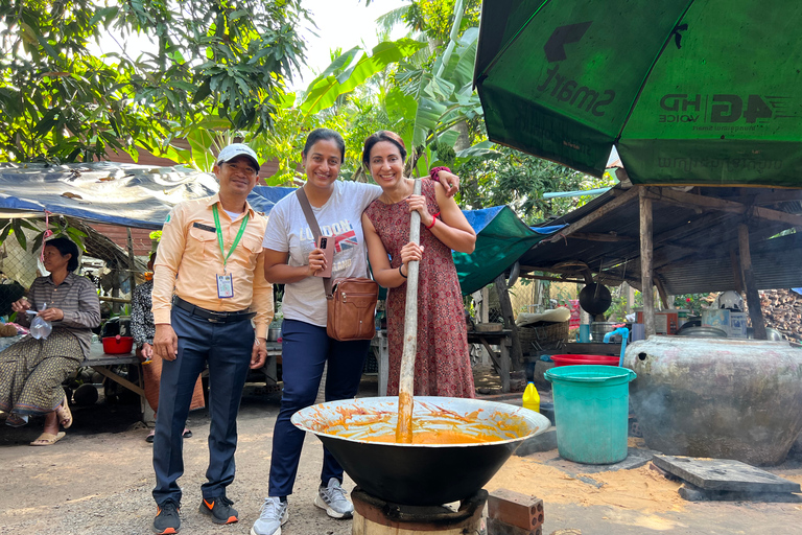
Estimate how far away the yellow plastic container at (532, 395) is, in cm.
467.2
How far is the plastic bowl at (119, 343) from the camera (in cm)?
528.1
